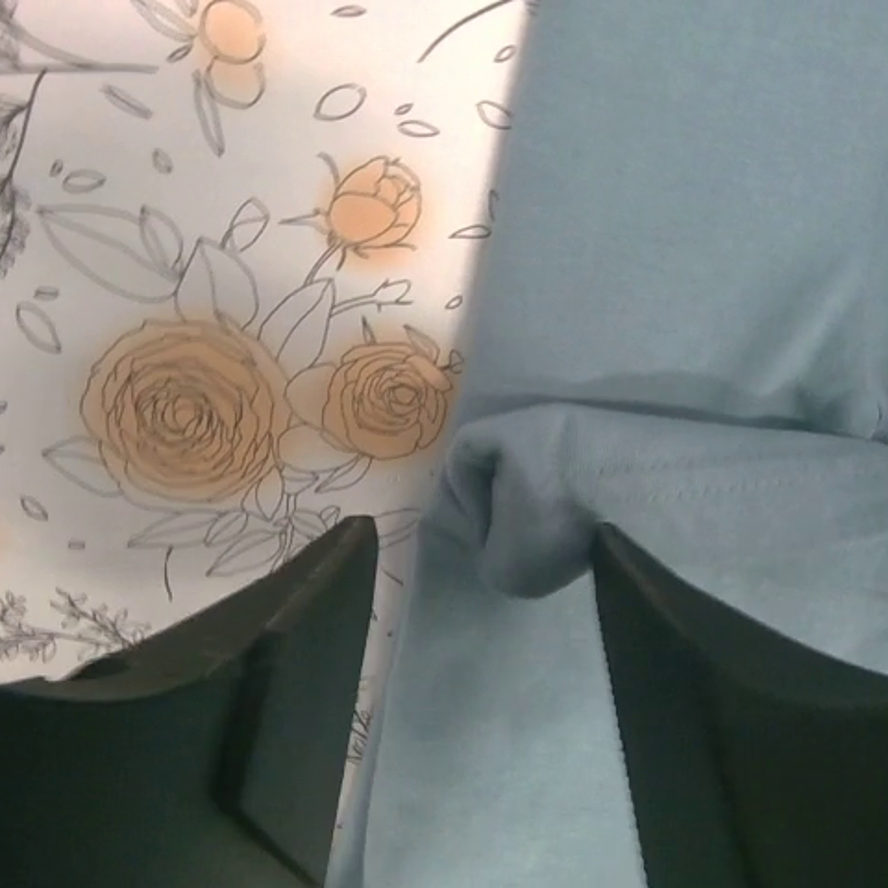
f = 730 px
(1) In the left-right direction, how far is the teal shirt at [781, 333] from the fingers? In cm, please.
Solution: Right: 7.0 centimeters
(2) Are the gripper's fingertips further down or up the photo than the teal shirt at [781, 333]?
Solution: Down
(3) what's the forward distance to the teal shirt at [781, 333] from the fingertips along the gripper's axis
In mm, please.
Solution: Roughly 46 millimeters
